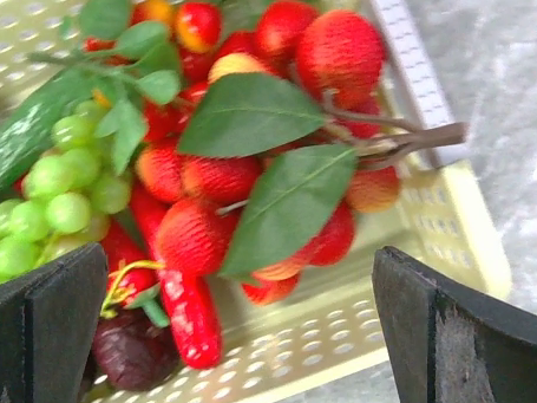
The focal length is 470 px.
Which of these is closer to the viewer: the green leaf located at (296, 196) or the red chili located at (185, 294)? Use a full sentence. Between the red chili located at (185, 294) and the green leaf located at (296, 196), the nearer to the camera turns out to be the green leaf.
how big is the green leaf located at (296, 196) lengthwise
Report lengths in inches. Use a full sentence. Measured end to end, the green leaf located at (296, 196) is approximately 2 inches.
